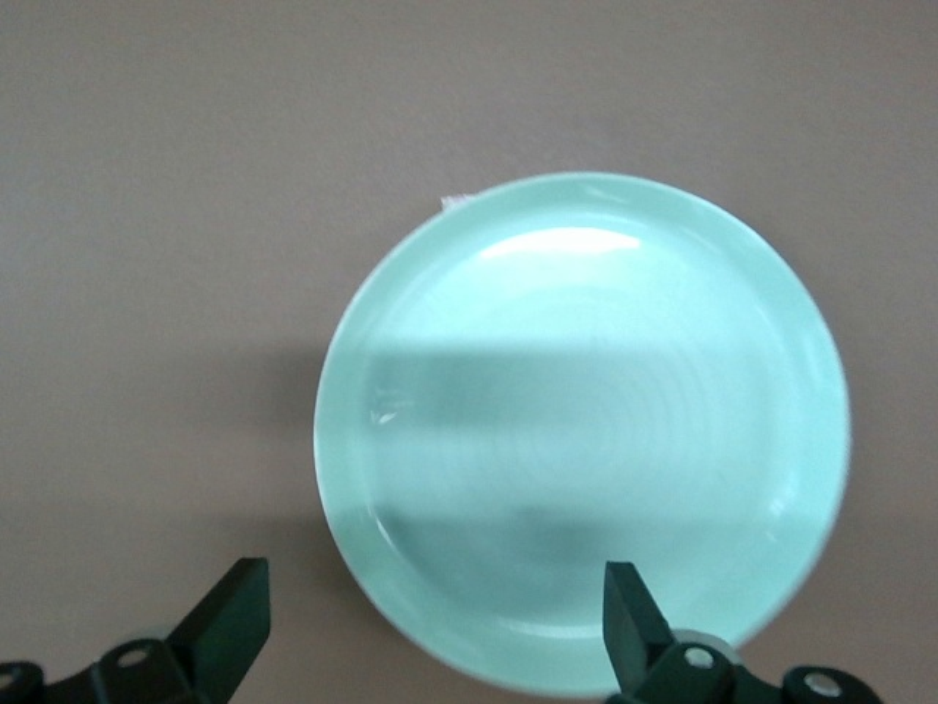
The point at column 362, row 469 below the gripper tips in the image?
no
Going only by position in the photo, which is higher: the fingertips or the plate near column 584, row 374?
the plate near column 584, row 374
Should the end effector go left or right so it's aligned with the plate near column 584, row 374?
right
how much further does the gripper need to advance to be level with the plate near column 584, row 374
5.1 cm
